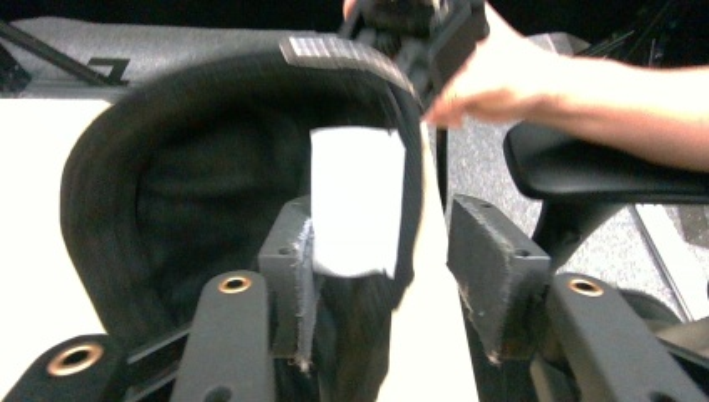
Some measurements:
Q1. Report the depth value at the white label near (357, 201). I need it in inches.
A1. 4.2 inches.

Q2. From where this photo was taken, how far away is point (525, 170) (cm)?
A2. 33.0 centimeters.

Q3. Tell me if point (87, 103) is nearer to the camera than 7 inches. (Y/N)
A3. N.

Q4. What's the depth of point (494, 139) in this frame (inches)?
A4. 50.3 inches.

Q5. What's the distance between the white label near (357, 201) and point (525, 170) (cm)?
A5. 27.3 centimeters.

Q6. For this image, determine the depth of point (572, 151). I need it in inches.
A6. 13.3 inches.

